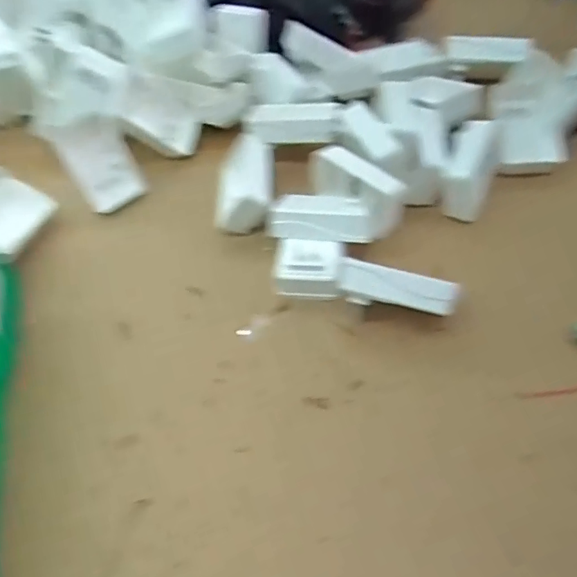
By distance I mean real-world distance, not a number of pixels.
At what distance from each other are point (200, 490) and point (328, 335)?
152mm

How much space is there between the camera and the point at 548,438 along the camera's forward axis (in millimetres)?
378

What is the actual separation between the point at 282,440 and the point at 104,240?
27.9 cm

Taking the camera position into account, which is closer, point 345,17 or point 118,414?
point 118,414

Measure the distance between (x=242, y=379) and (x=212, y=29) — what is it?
0.422 metres

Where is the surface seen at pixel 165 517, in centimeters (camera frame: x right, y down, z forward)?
(-8.3, 15.5, 36.5)

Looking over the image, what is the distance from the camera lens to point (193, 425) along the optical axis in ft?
1.313

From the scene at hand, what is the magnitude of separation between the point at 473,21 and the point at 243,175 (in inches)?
29.36

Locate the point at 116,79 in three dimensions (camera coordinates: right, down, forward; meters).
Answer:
(-0.174, -0.212, 0.543)

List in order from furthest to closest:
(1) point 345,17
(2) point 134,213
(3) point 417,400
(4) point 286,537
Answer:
(1) point 345,17 → (2) point 134,213 → (3) point 417,400 → (4) point 286,537

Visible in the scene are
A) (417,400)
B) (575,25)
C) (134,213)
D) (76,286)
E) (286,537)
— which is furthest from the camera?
(575,25)

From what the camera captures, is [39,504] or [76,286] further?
[76,286]

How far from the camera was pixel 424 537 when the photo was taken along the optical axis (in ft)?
1.102

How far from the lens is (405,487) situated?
35.3 centimetres

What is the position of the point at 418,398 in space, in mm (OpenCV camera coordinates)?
(94, 80, 390)

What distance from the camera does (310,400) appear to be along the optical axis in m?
0.407

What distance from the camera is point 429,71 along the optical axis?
639 mm

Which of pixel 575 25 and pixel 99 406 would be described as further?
pixel 575 25

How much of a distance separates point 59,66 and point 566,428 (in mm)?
580

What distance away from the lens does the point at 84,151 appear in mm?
522

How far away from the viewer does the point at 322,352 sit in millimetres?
428

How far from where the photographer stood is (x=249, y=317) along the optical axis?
451mm
